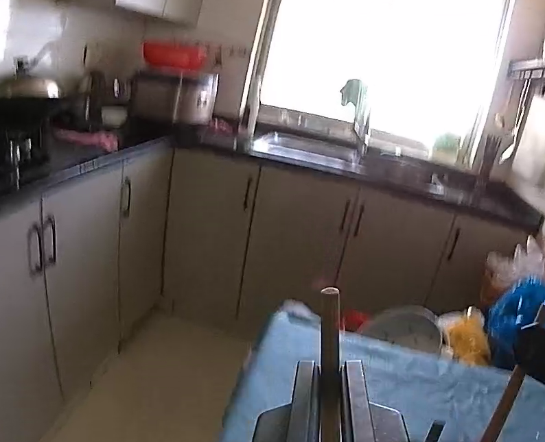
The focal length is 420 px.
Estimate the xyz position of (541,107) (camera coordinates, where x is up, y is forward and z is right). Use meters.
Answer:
(0.505, 1.453, 1.091)

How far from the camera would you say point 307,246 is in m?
1.581

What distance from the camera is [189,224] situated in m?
1.663

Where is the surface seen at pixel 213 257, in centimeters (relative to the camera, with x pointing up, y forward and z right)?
(-14.3, 168.8, -23.8)

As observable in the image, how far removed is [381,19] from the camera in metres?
1.845

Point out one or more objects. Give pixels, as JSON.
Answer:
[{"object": "wooden chopstick", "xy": [331, 423]}]

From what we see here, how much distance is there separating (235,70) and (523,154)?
1.386 m

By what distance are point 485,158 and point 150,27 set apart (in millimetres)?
1785

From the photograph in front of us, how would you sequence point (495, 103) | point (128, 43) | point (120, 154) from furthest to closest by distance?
1. point (128, 43)
2. point (495, 103)
3. point (120, 154)

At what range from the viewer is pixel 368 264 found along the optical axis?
1.545 m

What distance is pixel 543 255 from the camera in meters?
1.247

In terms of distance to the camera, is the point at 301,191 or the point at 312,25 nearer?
the point at 301,191

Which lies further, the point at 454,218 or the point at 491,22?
the point at 491,22

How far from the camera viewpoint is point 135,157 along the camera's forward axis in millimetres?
1306

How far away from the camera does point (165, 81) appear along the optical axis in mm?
1472

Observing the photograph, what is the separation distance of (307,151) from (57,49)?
1.119 m

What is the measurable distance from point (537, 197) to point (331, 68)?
1144 millimetres

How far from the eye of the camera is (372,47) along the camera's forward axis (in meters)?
1.896
